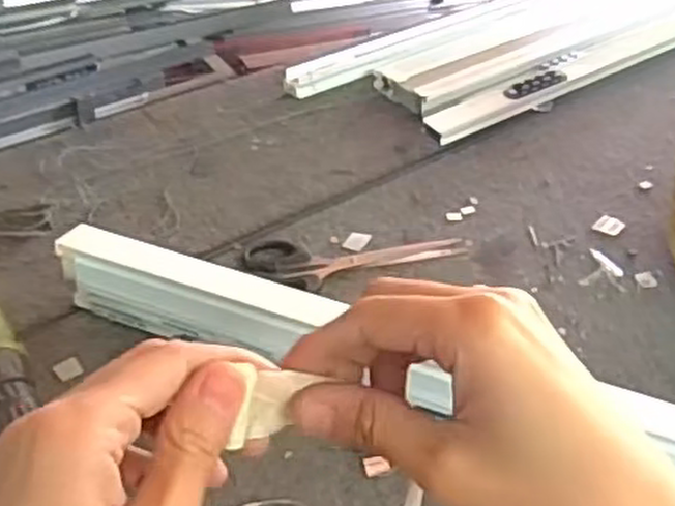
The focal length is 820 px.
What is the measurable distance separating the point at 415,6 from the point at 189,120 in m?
1.23

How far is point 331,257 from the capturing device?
2.132 ft

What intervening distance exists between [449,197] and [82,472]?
52.4 cm

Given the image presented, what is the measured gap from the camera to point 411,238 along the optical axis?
66.8 cm

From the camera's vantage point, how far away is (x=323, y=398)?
25.8 cm

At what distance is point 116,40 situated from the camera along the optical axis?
150.8 cm

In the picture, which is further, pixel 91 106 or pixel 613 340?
pixel 91 106

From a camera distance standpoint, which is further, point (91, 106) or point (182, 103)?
point (91, 106)

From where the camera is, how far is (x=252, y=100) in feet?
2.83

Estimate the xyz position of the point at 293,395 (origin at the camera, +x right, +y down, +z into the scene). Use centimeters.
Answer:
(-1.3, 4.4, 26.1)

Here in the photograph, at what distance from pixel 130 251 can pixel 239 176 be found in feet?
0.61

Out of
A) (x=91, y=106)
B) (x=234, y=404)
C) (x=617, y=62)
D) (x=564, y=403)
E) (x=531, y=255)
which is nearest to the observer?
(x=564, y=403)

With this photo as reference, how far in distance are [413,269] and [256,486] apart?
221 mm

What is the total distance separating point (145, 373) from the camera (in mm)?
237

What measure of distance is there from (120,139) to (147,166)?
0.186 ft

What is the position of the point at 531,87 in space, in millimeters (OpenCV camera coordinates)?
(195, -166, 793)

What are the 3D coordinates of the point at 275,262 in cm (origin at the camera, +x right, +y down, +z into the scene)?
(-4.7, 0.6, 64.6)

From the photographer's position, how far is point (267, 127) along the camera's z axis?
81.9cm

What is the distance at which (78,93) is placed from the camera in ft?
4.57

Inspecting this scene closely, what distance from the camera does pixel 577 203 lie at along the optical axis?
0.69 m

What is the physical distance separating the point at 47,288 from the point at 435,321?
0.47 meters

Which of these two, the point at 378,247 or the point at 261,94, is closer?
the point at 378,247

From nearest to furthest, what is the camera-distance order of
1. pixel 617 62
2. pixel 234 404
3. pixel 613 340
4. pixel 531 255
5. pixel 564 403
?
pixel 564 403 → pixel 234 404 → pixel 613 340 → pixel 531 255 → pixel 617 62
